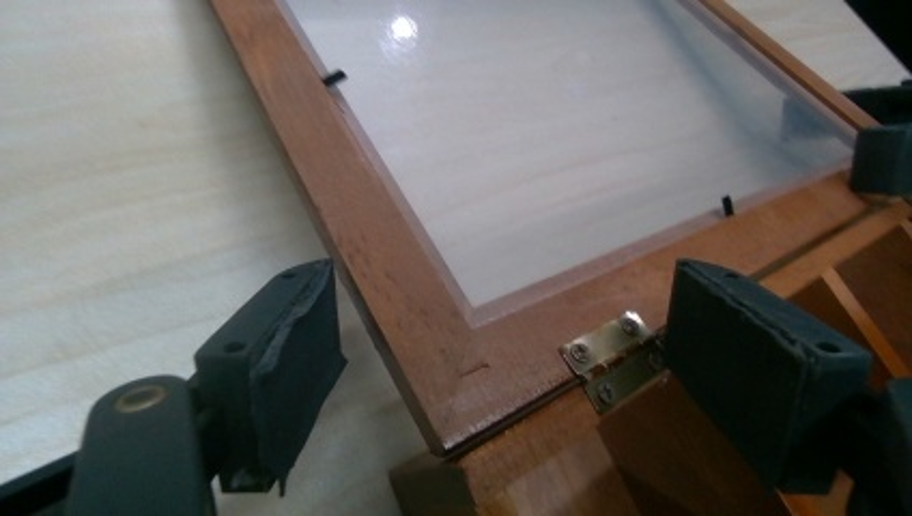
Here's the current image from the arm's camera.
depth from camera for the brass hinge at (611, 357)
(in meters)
Approx. 0.085 m.
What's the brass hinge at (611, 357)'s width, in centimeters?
Approx. 1.2 cm.
